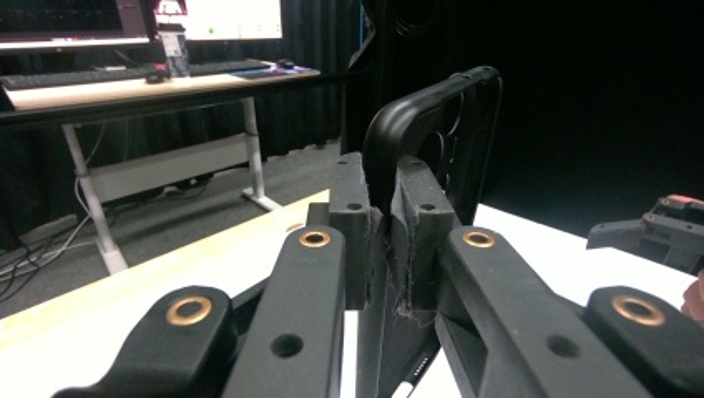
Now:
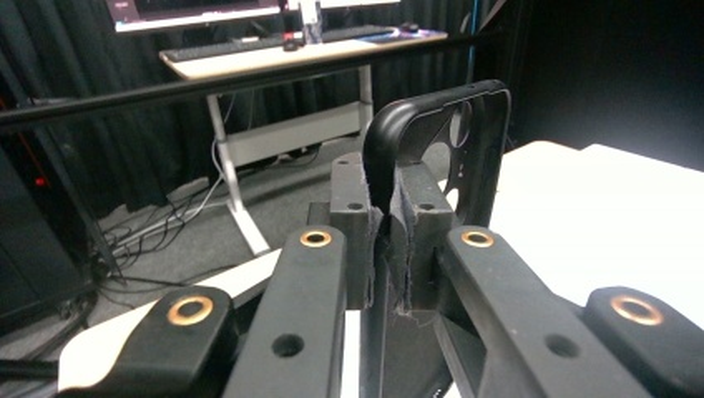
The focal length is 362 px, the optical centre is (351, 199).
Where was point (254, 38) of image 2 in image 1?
[121, 68]
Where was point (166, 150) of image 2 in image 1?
[20, 185]
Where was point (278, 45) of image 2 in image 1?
[141, 76]
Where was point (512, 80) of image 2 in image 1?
hidden
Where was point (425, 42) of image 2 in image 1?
[299, 78]
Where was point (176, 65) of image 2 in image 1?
[13, 93]
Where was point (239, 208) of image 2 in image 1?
[109, 247]
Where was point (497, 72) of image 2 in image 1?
[368, 107]
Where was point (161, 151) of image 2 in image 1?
[12, 187]
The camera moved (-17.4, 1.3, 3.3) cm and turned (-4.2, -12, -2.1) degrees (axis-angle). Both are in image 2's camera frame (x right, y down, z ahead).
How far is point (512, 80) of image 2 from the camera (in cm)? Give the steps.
Match in image 1: hidden, so can't triangulate
Depth by eye: about 141.8 cm
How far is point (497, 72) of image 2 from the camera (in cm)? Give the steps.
Match in image 1: (368, 107)
Lens distortion: small
Corrected for the turn = (368, 107) rotated by (4.2, 12, 2.1) degrees = (451, 77)
Parallax in x = 451 - 497 = -46 px
Pixels from centre = 451 - 351 = 100 px
Depth = (focal length * move right - pixels from centre * move ahead) / parallax = (362 * (-17.4) - 100 * 3.3) / (-46) = (-6298.8 - 330) / (-46) = -6628.8 / (-46) = 144.1 cm
